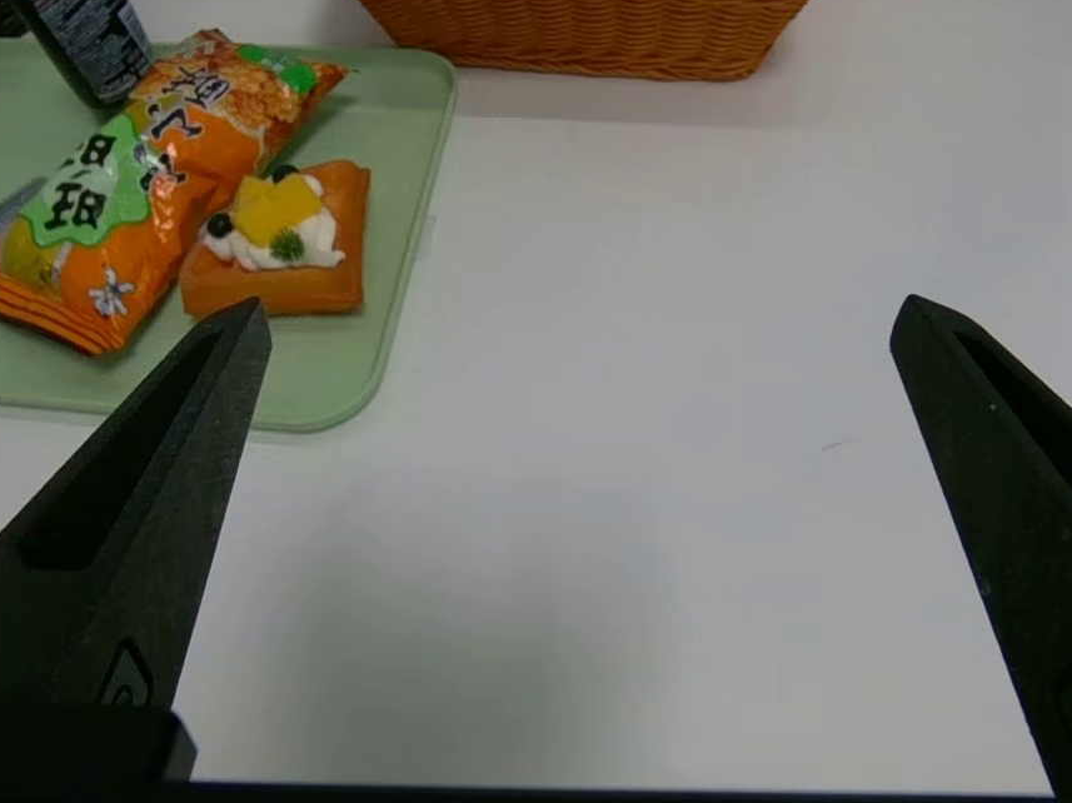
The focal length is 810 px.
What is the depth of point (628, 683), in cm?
29.3
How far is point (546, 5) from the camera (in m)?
0.440
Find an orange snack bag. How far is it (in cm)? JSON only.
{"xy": [76, 273], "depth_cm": 36.8}
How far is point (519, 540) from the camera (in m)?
0.326
